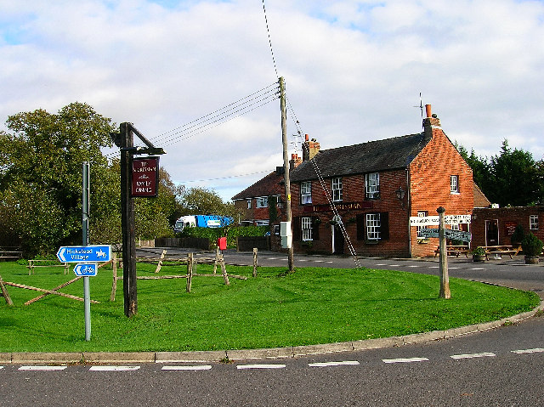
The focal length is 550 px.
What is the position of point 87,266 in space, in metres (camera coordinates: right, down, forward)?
(-3.25, 1.11, 9.67)

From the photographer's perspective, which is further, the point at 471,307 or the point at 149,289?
the point at 149,289

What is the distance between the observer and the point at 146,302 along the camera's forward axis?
1416 cm

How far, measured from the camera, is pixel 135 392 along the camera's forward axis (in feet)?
21.2

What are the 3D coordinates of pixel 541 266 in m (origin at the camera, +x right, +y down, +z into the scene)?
(12.05, 2.82, 24.53)

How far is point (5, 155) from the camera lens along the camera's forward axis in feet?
142

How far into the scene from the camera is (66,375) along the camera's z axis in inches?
289

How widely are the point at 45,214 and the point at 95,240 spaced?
674 cm

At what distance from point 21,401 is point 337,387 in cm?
361

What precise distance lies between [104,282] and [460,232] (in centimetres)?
1280

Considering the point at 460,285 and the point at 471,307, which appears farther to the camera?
the point at 460,285

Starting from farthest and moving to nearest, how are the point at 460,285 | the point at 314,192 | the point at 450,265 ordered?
the point at 314,192
the point at 450,265
the point at 460,285

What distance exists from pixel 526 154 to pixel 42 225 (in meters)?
44.8

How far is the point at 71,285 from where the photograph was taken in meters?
18.5

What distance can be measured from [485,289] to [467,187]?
25.5 metres

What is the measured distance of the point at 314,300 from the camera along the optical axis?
13.9 meters

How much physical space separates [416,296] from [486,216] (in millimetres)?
26412

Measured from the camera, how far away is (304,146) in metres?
46.4

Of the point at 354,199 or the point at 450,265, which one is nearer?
the point at 450,265

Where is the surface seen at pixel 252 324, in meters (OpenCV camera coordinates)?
(-0.36, 2.29, 10.40)

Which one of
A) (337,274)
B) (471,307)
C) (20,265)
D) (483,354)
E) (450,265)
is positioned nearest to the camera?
(483,354)

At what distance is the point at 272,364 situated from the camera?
7.77 meters

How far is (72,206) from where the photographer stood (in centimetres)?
4062
